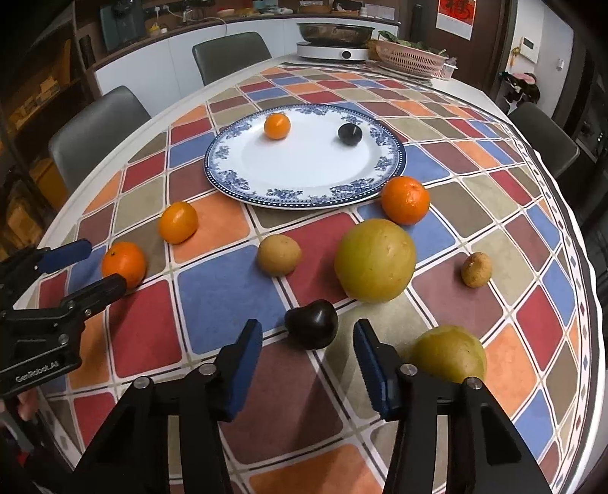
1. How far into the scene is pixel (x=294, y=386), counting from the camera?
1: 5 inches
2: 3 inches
1
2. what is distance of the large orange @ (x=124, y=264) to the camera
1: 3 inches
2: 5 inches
2
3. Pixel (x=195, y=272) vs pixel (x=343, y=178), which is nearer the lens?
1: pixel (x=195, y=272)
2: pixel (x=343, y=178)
1
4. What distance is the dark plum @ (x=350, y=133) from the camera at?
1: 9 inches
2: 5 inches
1
